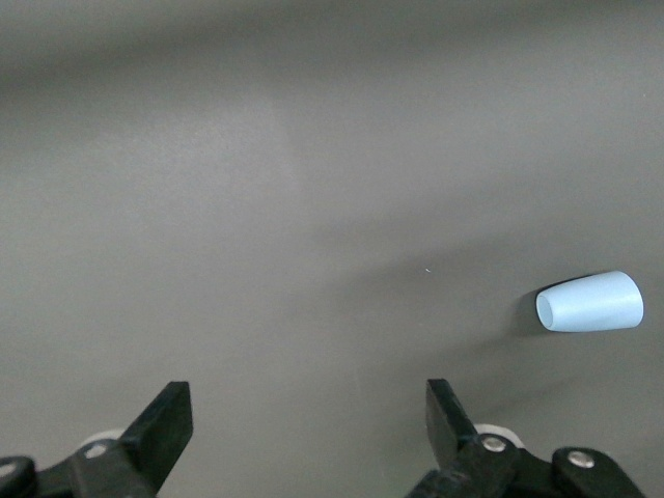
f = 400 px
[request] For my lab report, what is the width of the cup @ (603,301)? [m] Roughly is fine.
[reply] roughly 0.07 m
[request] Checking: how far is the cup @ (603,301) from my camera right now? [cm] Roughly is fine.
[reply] It's 51 cm away.
